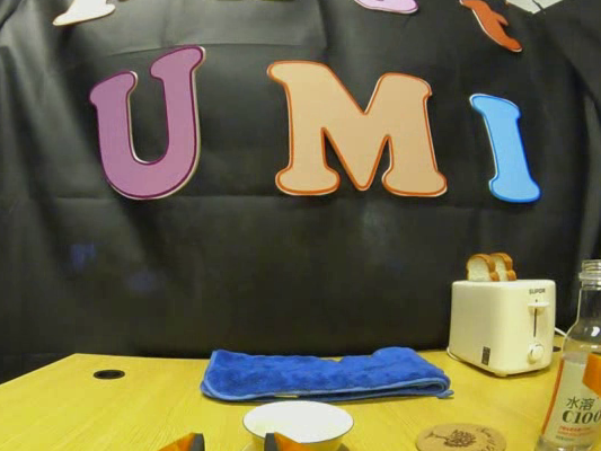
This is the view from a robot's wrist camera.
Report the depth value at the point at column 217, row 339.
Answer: That's 61.4 centimeters.
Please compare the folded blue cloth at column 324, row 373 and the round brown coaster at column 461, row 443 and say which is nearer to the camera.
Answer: It looks like the round brown coaster is nearer.
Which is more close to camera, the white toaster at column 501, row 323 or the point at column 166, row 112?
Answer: The white toaster at column 501, row 323 is in front.
